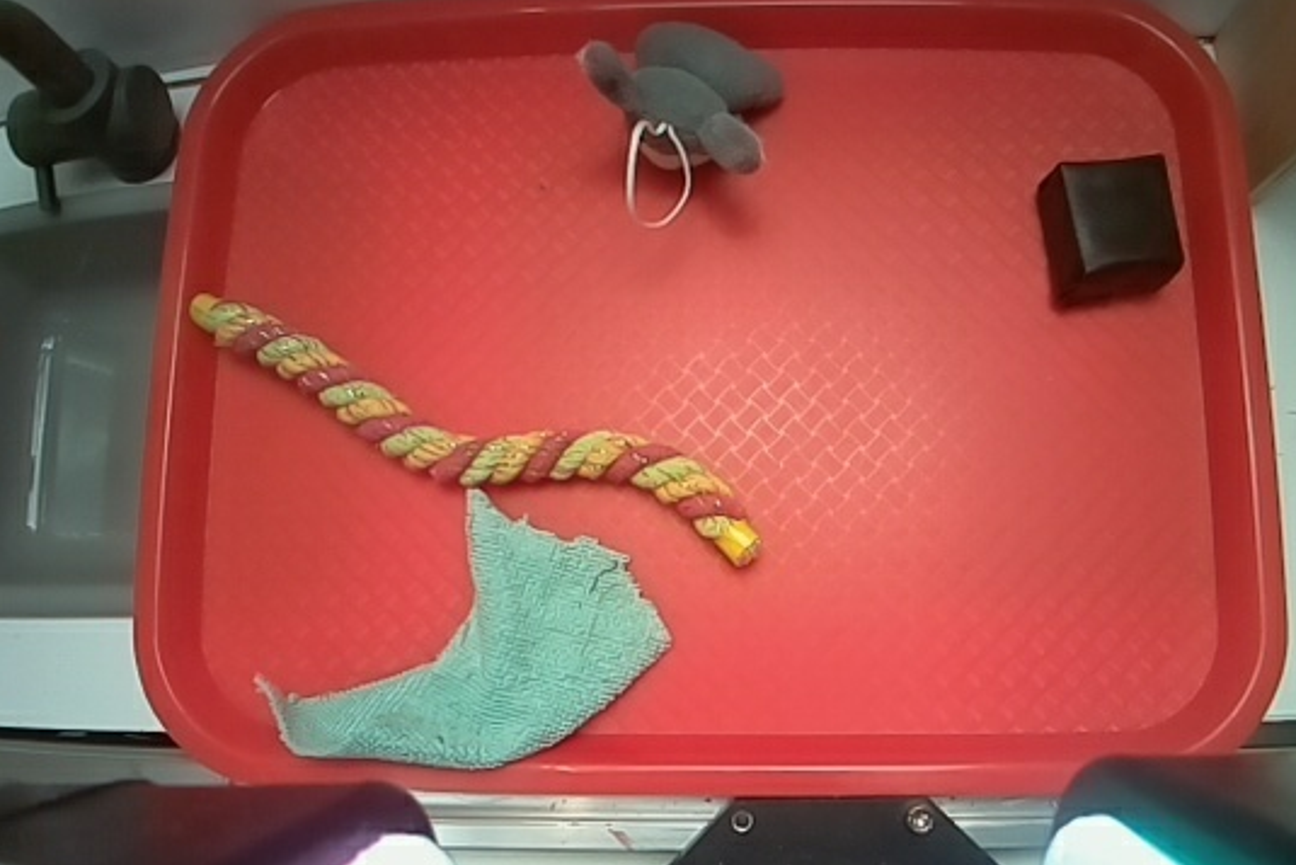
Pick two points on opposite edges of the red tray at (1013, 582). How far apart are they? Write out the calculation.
Physical span ≈ 41.3 cm
Opposite edges: (156, 390), (1265, 390)
Span in the image = 1265 − 156 = 1109 px
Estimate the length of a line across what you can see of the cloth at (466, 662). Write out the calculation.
Physical span ≈ 11.3 cm
Opposite edges: (358, 757), (598, 546)
Span in the image = √((598 − 358)² + (757 − 546)²) = 320 px
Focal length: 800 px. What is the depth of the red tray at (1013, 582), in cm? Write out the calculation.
Depth = focal length × physical span / span in the image = 800 × 41.3 / 1109 = 29.8 cm
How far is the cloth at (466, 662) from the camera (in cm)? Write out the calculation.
Depth = focal length × physical span / span in the image = 800 × 11.3 / 320 = 28.2 cm
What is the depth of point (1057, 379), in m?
0.298
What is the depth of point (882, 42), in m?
0.311
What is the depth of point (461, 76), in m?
0.310
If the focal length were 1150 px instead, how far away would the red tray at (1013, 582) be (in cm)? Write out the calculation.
Depth = focal length × physical span / span in the image = 1150 × 41.3 / 1109 = 42.8 cm
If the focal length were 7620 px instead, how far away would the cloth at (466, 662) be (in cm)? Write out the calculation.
Depth = focal length × physical span / span in the image = 7620 × 11.3 / 320 = 269.1 cm
